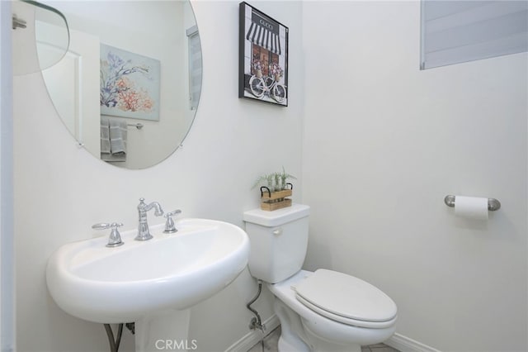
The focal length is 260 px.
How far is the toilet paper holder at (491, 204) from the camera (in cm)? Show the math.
Opposite edges: (444, 200), (501, 205)
True span ≈ 25.6 cm
Span in pixels = sqrt((501 - 444)^2 + (205 - 200)^2) = 57 px
Depth = focal length * true span / span in pixels = 260 * 25.6 / 57 = 116.8 cm
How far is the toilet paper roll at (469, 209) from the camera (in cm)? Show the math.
Opposite edges: (454, 206), (488, 209)
True span ≈ 15.3 cm
Span in pixels = sqrt((488 - 454)^2 + (209 - 206)^2) = 34 px
Depth = focal length * true span / span in pixels = 260 * 15.3 / 34 = 117.0 cm
